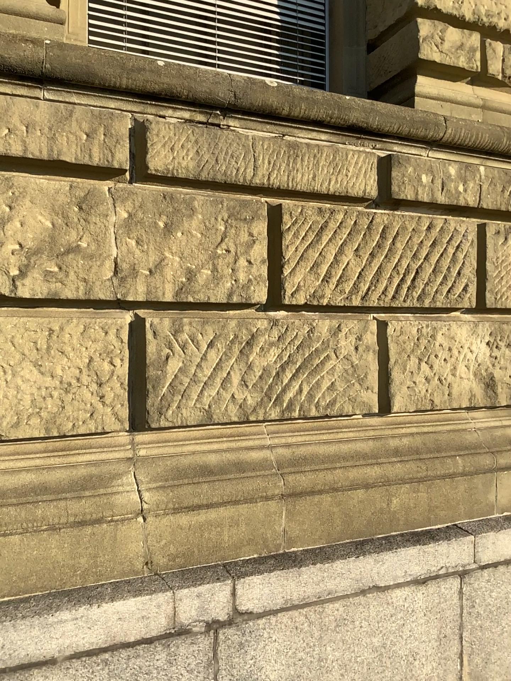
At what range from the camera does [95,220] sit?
213 cm

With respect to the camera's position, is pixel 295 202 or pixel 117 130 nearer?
pixel 117 130

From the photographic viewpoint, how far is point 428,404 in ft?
9.27

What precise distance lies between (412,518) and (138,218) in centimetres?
181

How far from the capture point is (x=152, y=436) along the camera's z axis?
2.27 meters

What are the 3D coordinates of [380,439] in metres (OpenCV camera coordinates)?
(0.59, 0.50, 2.65)

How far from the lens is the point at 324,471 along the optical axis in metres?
2.47

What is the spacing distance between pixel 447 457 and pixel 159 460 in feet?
4.59

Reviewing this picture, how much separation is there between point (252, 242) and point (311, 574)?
4.49 ft

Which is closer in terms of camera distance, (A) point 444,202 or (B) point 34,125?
(B) point 34,125

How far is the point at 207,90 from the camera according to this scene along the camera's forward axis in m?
2.31

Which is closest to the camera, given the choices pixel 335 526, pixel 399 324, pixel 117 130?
pixel 117 130

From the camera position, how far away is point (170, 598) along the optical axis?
2.01 m

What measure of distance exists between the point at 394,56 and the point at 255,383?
6.31 ft

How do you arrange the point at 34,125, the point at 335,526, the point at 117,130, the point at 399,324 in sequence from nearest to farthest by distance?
the point at 34,125 → the point at 117,130 → the point at 335,526 → the point at 399,324

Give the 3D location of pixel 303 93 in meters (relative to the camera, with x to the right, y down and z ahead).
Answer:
(0.22, -1.06, 2.49)

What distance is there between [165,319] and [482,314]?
1.67 meters

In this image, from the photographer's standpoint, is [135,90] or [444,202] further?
[444,202]

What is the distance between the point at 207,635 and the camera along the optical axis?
6.76ft

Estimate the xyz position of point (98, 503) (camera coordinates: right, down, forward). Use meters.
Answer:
(-0.57, 0.62, 2.08)

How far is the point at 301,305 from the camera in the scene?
2.55 m

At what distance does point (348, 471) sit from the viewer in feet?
8.27

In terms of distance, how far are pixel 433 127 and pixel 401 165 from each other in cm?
28
